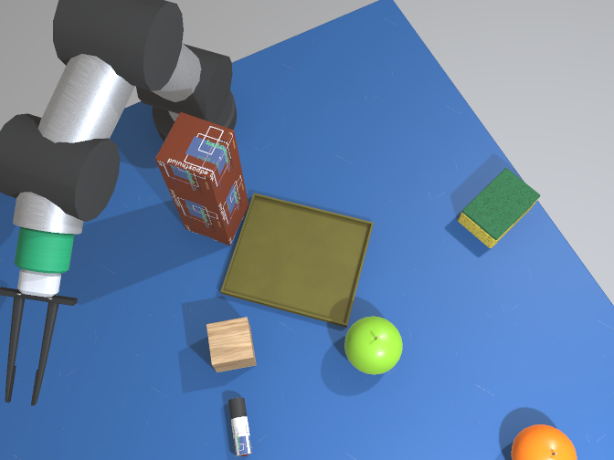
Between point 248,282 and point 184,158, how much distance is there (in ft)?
0.768

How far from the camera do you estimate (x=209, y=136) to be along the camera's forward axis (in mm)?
778

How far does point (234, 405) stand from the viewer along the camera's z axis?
0.848 m

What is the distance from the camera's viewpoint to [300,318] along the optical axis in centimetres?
91.4

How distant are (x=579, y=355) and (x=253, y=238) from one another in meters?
0.469

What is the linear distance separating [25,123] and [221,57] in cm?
29.6

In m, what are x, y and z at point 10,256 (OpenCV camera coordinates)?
(-0.428, 0.038, 0.949)

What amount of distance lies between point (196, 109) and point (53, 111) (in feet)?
0.792

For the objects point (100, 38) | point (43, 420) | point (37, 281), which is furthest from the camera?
point (43, 420)

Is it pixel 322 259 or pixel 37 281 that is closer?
pixel 37 281

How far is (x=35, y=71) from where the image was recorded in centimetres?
184.3

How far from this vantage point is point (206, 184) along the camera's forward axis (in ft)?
2.554

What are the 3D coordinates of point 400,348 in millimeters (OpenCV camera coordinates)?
(118, 150, 847)

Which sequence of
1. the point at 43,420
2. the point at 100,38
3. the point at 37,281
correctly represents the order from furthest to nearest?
1. the point at 43,420
2. the point at 37,281
3. the point at 100,38

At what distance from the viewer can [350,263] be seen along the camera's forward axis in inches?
37.05

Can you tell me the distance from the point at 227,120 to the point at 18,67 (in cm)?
113.6

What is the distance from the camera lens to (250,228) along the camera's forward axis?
962mm

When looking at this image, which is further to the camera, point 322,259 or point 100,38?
point 322,259

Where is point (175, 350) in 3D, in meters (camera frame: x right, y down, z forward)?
(-0.178, 0.164, 0.896)

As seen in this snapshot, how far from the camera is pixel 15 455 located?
84.4cm

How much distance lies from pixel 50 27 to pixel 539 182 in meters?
1.421

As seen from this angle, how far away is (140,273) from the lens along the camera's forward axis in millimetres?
939
